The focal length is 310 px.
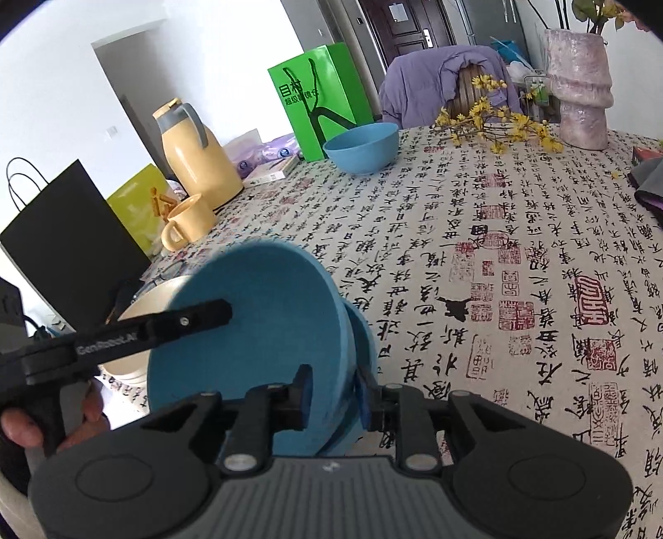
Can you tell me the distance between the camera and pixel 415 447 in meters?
0.06

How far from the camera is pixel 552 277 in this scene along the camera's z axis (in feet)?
0.83

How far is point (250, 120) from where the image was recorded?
2906 millimetres

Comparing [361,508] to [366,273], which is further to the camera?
[366,273]

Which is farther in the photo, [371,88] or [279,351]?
[371,88]

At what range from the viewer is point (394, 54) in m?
3.48

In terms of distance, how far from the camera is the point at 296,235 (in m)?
0.48

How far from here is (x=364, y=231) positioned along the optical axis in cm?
41.7

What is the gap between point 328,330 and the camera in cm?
16.6

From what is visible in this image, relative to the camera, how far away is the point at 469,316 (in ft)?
0.87

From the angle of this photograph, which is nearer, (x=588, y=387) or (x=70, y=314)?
(x=588, y=387)

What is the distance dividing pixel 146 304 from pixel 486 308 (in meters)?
0.49

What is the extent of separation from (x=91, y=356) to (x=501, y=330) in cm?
29.6

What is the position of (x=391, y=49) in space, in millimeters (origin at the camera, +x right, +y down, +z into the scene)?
(874, -3737, 3429)

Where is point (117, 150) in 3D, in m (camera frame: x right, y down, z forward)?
(-2.013, -1.391, 2.102)

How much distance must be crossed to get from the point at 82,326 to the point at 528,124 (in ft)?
3.23

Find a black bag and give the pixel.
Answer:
(66, 231)

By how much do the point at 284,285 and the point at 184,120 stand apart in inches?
26.54
